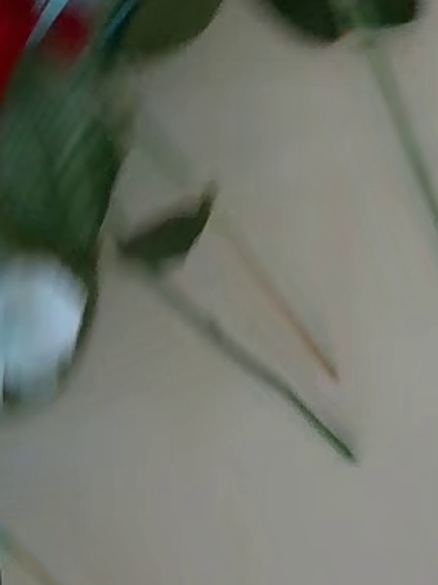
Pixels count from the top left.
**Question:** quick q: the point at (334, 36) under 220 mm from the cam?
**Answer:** No.

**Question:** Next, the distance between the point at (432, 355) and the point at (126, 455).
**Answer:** They're about 176 mm apart.

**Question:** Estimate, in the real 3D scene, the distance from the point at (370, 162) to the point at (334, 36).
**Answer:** ~75 mm

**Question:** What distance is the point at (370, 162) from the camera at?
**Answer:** Close to 360 mm.

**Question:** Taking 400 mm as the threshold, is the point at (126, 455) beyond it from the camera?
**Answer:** No.

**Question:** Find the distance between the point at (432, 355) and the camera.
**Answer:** About 368 mm from the camera.

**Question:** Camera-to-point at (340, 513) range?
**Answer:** 356 mm from the camera.

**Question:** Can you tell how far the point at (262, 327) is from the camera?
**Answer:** Maybe 347 mm.

